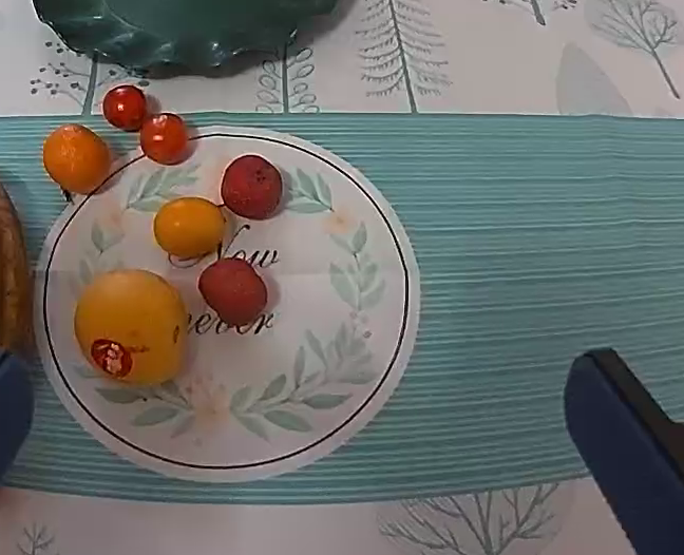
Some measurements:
point (580, 327) or point (341, 517) nearer camera: point (341, 517)
point (259, 183) depth estimate: 34 centimeters
camera-to-point (682, 209) distance: 38 centimeters
estimated depth of point (153, 363): 28 centimeters
shallower of point (242, 75) and point (224, 382): point (224, 382)
